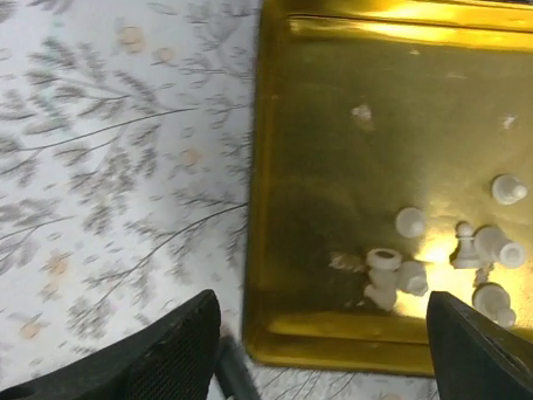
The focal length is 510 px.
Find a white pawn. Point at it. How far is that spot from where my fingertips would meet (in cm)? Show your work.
Where the fingertips would meet: at (324, 304), depth ≈ 14.9 cm
White pawn: at (469, 260), depth ≈ 27.0 cm
Forward = object depth - fingertip depth = 27.0 - 14.9 = 12.1 cm
Right of the fingertips ≈ 7.6 cm
Down from the fingertips ≈ -0.9 cm
Total distance = √(forward² + right² + down²) = √(12.1² + 7.6² + (-0.9)²) = 14.3 cm
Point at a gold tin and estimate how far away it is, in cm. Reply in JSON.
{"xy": [430, 92], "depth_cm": 26.1}
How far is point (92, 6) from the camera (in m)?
0.260
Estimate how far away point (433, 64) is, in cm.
25.9
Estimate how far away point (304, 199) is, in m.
0.270
